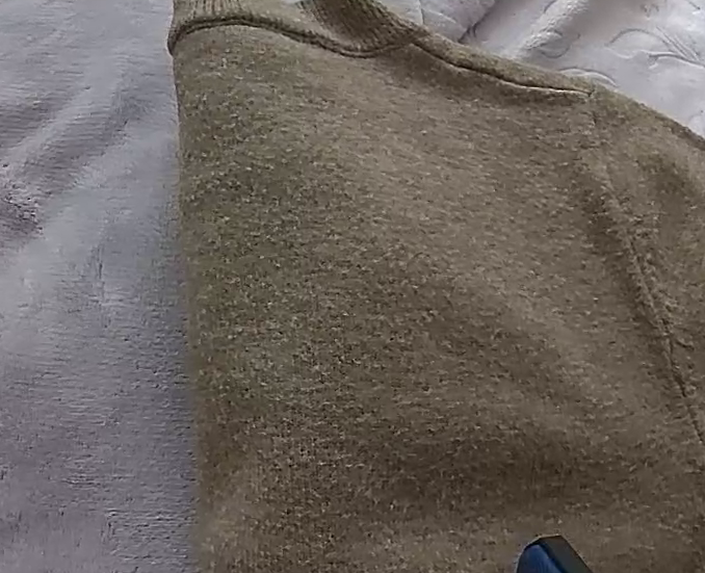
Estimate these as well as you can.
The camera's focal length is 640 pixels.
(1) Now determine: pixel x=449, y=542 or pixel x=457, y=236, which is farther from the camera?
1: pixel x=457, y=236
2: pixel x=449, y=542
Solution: 1
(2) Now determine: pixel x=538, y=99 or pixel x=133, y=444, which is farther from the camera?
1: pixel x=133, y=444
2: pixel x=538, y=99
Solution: 2
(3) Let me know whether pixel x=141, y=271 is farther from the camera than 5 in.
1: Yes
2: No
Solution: 1
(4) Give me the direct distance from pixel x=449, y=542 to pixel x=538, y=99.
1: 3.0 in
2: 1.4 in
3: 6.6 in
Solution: 3
